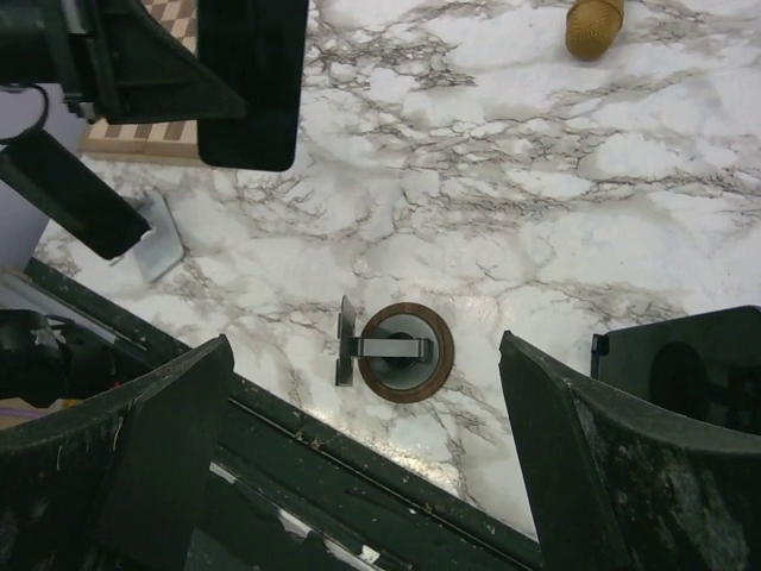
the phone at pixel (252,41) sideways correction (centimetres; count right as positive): -8.0
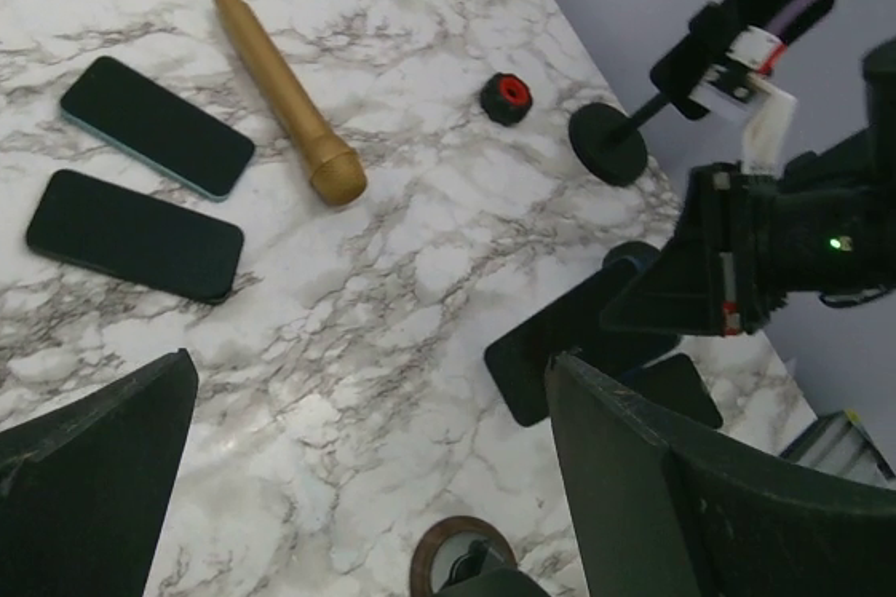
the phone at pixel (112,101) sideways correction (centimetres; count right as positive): -22.1
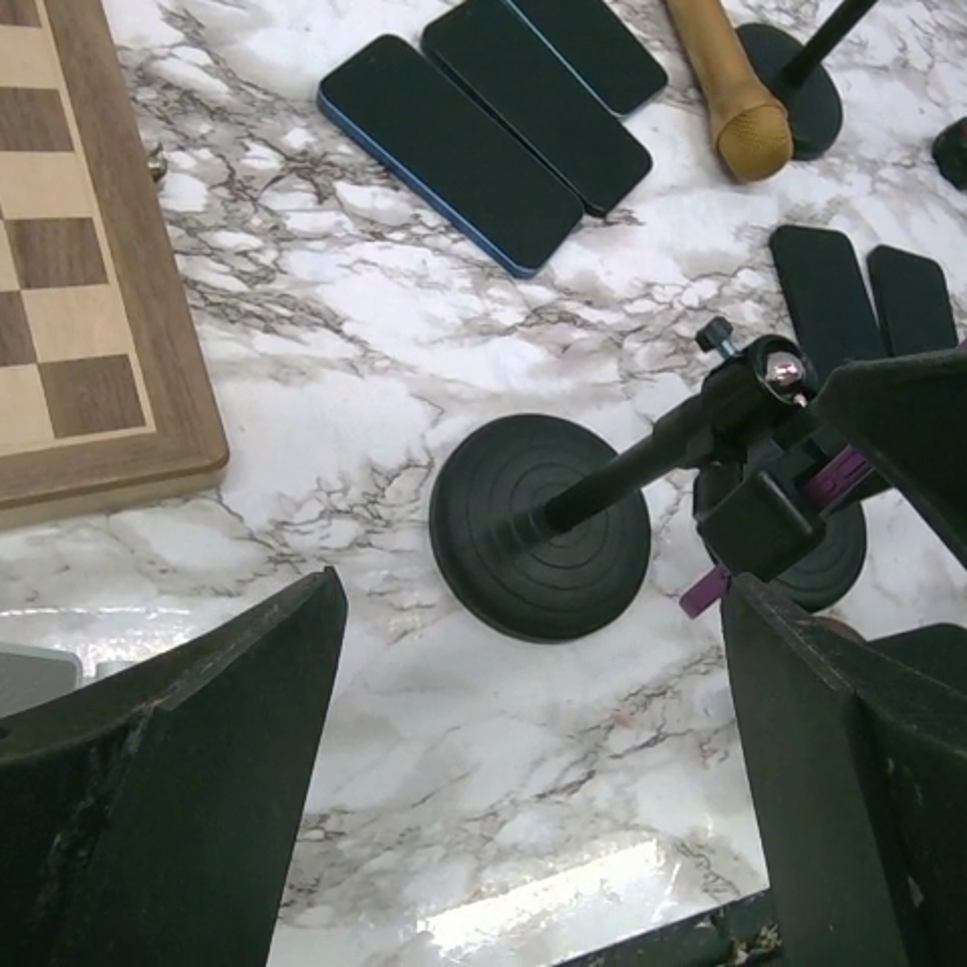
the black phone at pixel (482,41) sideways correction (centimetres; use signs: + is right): -4.2
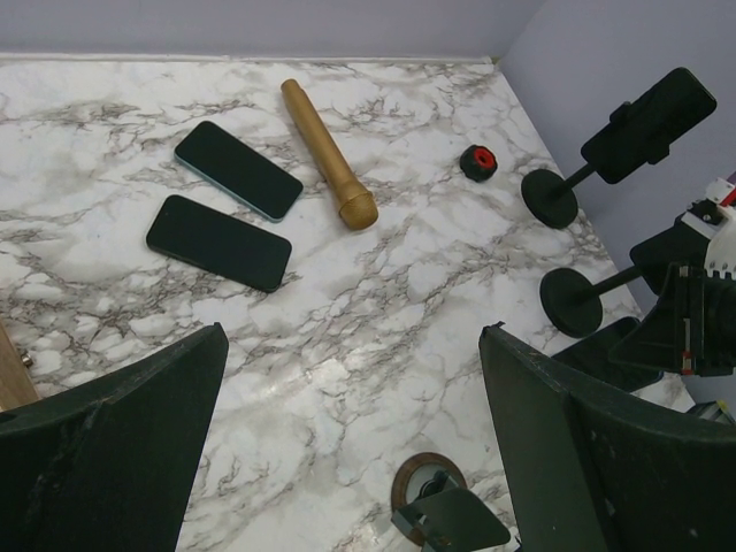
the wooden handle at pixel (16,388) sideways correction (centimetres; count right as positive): -28.0
